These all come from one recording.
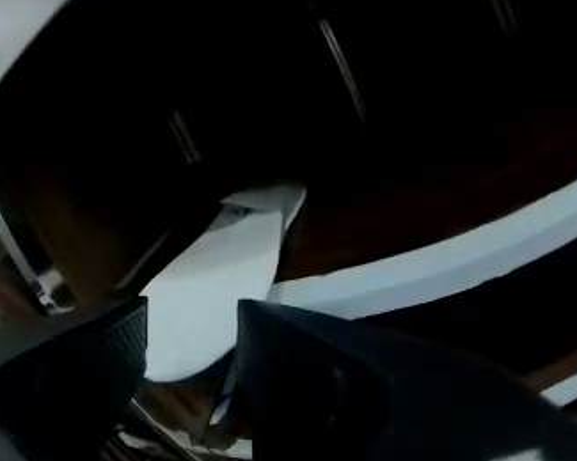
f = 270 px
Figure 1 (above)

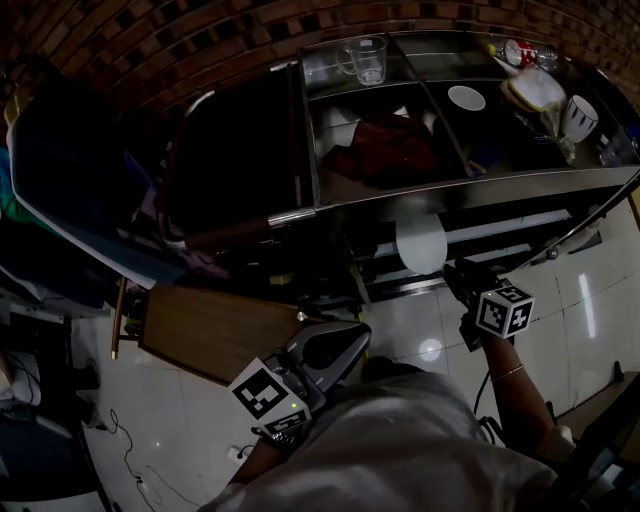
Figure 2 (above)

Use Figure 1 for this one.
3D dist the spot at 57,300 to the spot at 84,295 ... 1.1 inches
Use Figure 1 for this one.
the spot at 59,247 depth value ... 8.0 inches
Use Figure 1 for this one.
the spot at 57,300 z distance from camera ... 7.8 inches
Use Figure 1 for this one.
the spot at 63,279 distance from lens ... 8.0 inches
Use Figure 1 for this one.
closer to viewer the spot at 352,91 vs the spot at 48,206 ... the spot at 48,206
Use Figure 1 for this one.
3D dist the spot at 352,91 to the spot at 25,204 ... 20.8 inches
